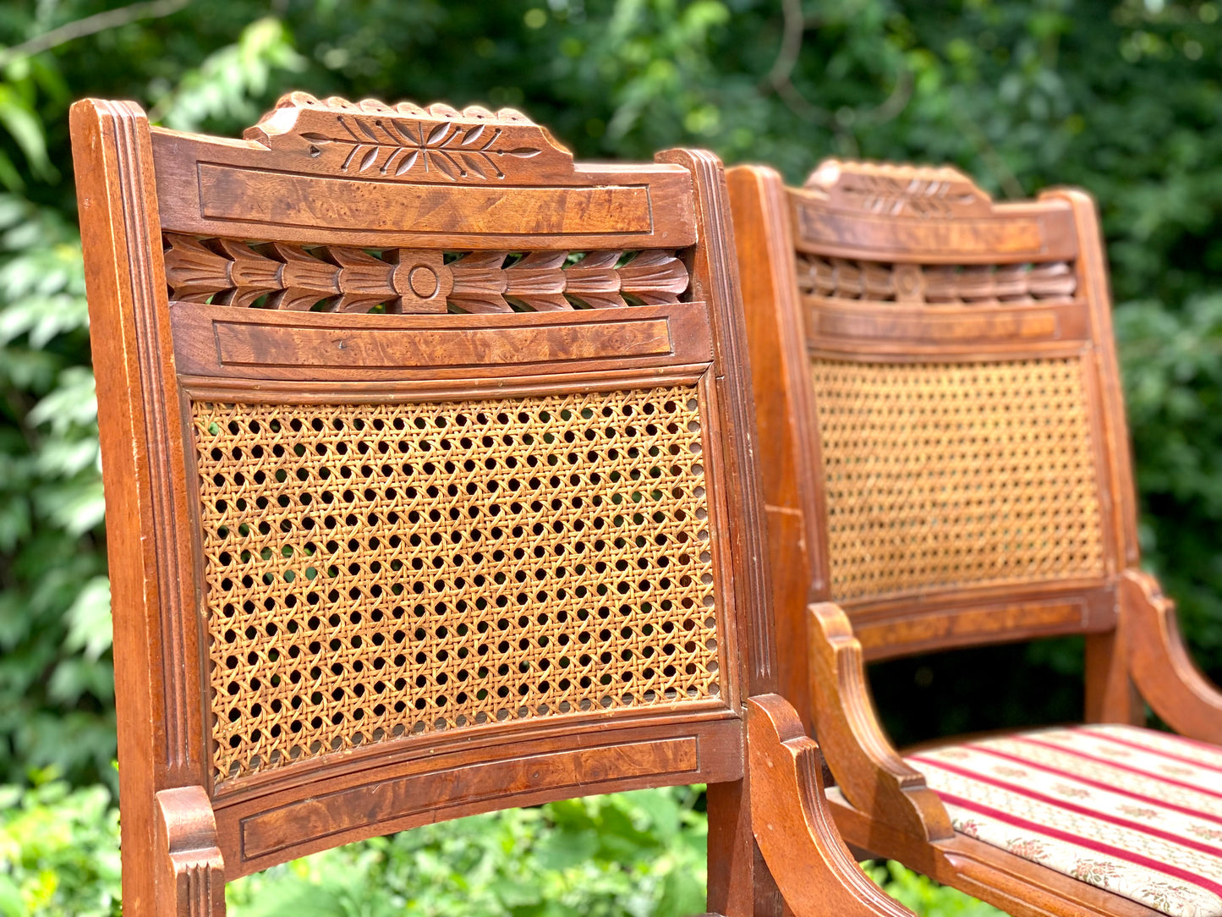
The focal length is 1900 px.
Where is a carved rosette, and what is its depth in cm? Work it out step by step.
Position in the image: (414, 277)
Endpoints: (165, 271), (686, 285)
Size in pixels = √((686 − 165)² + (285 − 271)²) = 521 px
Actual size ≈ 33.0 cm
Depth = focal length × actual size ÷ size in pixels = 1900 × 33.0 ÷ 521 = 120.3 cm
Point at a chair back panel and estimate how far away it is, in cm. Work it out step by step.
Position in the image: (434, 474)
Endpoints: (379, 107), (477, 809)
Size in pixels = √((477 − 379)² + (809 − 107)²) = 709 px
Actual size ≈ 45.2 cm
Depth = focal length × actual size ÷ size in pixels = 1900 × 45.2 ÷ 709 = 121.1 cm
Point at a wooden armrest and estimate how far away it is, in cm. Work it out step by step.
Position in the image: (863, 733)
Endpoints: (807, 609), (917, 837)
Size in pixels = √((917 − 807)² + (837 − 609)²) = 253 px
Actual size ≈ 18.9 cm
Depth = focal length × actual size ÷ size in pixels = 1900 × 18.9 ÷ 253 = 141.9 cm
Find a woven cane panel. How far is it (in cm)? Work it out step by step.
Position in the image: (450, 565)
Endpoints: (208, 598), (706, 532)
Size in pixels = √((706 − 208)² + (598 − 532)²) = 502 px
Actual size ≈ 32.3 cm
Depth = focal length × actual size ÷ size in pixels = 1900 × 32.3 ÷ 502 = 122.3 cm
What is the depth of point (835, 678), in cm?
143.0
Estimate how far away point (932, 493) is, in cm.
160.2
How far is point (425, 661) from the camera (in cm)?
120.6
